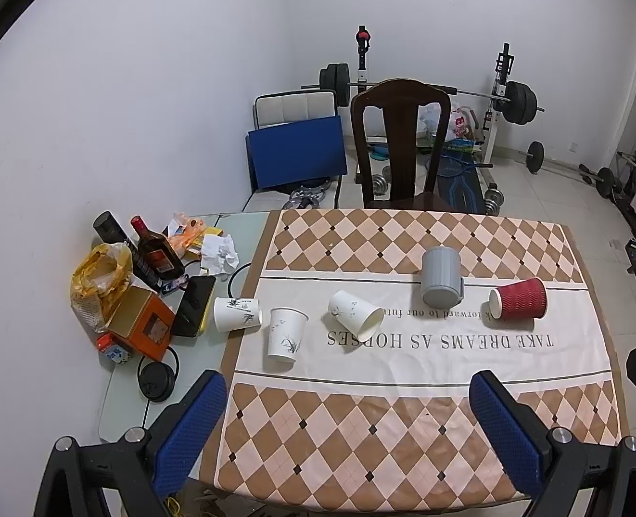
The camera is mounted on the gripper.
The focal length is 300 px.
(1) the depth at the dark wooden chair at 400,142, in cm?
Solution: ~117.1 cm.
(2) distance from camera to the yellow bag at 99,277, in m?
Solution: ~0.518 m.
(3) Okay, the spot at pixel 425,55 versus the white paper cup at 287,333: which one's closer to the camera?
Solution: The white paper cup at 287,333.
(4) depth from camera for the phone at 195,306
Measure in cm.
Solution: ~66.8 cm.
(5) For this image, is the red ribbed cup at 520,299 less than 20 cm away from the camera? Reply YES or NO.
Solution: NO.
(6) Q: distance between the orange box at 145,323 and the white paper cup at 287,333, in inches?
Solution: ~12.6 in.
